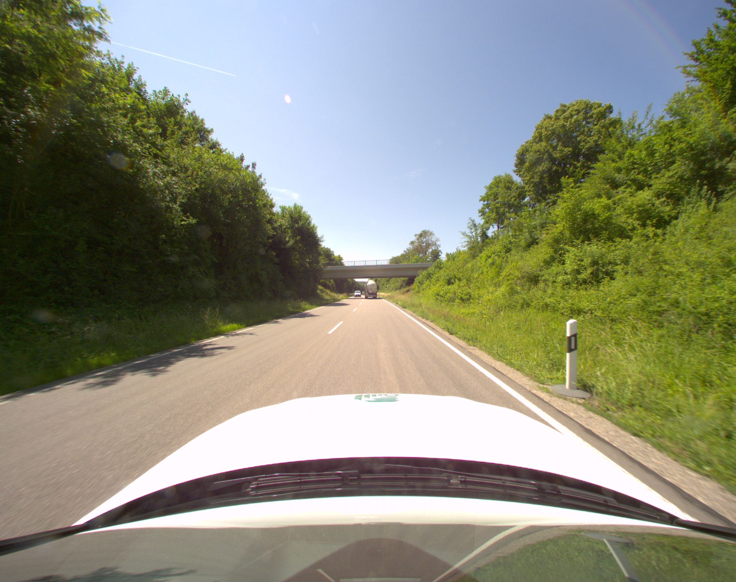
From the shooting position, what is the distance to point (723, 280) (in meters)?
5.80

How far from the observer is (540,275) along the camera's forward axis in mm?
14847

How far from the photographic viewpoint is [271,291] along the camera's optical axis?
96.6 ft

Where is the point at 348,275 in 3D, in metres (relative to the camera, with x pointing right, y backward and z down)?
(-5.69, -62.78, -3.13)

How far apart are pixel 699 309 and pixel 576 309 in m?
3.81

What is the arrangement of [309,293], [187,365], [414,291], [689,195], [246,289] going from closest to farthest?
1. [187,365]
2. [689,195]
3. [246,289]
4. [309,293]
5. [414,291]

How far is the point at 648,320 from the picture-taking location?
736 cm

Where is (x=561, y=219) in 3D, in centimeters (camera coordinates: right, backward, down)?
(916, -1337, -333)

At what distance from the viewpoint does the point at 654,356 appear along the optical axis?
226 inches

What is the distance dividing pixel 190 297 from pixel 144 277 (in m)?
3.28

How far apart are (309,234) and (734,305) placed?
105 ft

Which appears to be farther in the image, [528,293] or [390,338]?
[528,293]

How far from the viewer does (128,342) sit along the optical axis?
802cm

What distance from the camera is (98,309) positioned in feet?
33.5

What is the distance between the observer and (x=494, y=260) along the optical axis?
2840 cm

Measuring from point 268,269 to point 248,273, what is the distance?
4.36 meters

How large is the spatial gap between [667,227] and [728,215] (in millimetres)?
1448

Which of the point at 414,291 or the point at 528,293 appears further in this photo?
the point at 414,291

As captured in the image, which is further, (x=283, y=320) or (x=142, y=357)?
(x=283, y=320)

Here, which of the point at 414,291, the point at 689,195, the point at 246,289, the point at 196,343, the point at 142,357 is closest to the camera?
the point at 142,357

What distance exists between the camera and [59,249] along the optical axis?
975 cm

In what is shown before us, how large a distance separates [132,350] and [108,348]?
490 millimetres

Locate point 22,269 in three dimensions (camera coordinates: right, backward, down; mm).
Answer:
(-10420, -8170, -569)
